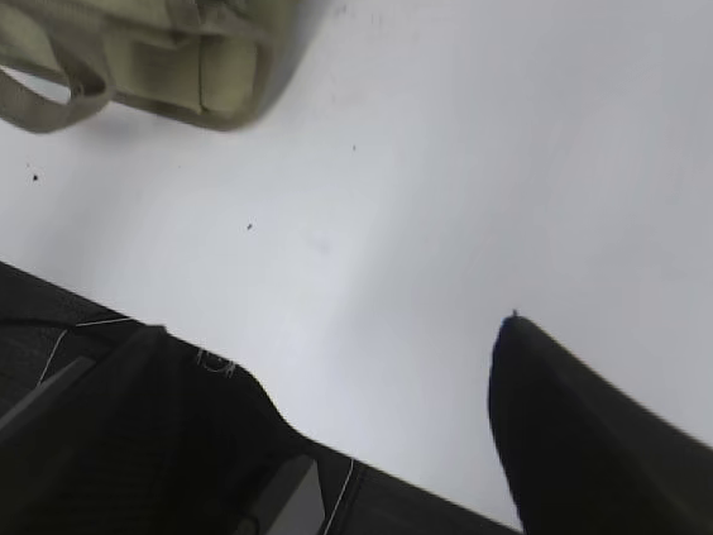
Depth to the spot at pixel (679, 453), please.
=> Close to 76 mm.
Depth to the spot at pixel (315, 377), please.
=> Close to 406 mm.
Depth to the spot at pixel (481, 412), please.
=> Close to 400 mm.
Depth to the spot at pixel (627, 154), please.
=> Close to 399 mm.
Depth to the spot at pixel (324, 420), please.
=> Close to 405 mm.
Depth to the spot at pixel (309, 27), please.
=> Close to 418 mm.
